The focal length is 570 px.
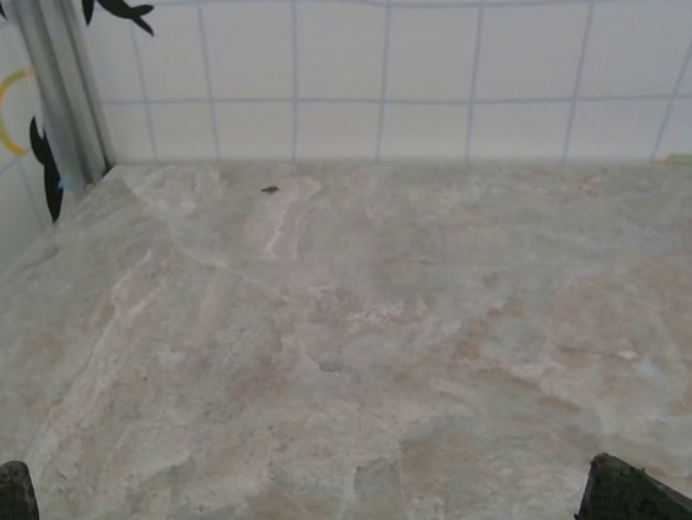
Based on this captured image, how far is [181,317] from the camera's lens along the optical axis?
306 millimetres

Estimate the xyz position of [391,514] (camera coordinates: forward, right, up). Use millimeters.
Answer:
(208, 17, -95)

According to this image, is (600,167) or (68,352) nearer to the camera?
(68,352)

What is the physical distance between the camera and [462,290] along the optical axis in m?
0.322

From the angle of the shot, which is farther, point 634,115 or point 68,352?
point 634,115

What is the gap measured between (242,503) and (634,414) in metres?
0.169

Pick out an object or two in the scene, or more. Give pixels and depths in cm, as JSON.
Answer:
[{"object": "table", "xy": [316, 352], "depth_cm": 28.1}]

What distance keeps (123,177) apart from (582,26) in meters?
0.372

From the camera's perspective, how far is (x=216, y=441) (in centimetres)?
23.6

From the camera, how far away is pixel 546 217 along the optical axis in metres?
0.386

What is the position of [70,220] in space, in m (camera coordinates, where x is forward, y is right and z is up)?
(0.401, -0.202, 0.029)

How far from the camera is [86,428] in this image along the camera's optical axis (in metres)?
0.242

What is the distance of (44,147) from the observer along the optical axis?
0.472 meters

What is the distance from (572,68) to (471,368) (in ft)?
0.966

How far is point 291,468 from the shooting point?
0.225 meters

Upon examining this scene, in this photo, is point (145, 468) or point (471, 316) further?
point (471, 316)

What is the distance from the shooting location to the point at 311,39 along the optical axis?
1.507 ft

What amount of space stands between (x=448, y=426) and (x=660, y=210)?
0.791ft
